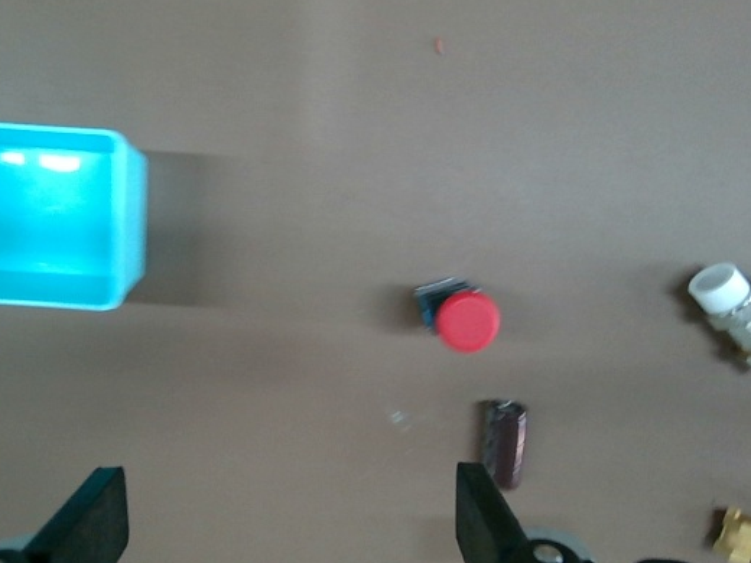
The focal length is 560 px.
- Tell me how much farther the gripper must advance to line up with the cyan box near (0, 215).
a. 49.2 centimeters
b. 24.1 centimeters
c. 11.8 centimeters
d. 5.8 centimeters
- b
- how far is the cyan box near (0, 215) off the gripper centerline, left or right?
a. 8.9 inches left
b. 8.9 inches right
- a
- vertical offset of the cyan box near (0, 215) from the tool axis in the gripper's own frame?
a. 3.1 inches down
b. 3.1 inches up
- b
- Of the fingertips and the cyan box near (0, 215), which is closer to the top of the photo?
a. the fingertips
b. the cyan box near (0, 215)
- b
